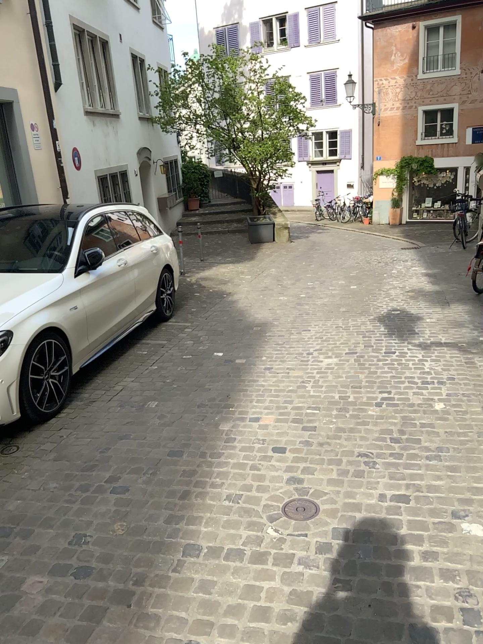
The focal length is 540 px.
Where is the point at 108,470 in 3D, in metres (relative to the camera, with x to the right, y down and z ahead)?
(-0.77, 0.90, 3.11)

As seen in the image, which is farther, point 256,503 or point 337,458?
point 337,458

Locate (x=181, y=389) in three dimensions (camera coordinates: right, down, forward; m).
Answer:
(-0.48, 0.60, 4.30)

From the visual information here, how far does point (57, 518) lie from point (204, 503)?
735 millimetres

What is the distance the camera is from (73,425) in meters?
3.76

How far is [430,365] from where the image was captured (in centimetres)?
432

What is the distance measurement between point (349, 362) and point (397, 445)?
1472 millimetres

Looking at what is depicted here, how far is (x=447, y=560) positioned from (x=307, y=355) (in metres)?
2.75

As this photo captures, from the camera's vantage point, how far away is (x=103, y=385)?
14.9ft

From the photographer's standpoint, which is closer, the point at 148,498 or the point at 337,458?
the point at 148,498

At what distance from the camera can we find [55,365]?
4016mm

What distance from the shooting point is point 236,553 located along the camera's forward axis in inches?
91.7

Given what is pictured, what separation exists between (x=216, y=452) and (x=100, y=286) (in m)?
2.17

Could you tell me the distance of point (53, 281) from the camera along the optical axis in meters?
4.48

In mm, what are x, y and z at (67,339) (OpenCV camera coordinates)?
(-1355, 194, 4207)

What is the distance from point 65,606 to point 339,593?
1.07 m

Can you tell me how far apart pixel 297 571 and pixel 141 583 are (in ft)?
2.11

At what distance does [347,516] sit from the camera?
2.53 meters

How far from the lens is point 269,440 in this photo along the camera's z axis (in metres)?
3.33

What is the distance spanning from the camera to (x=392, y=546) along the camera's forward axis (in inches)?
90.5
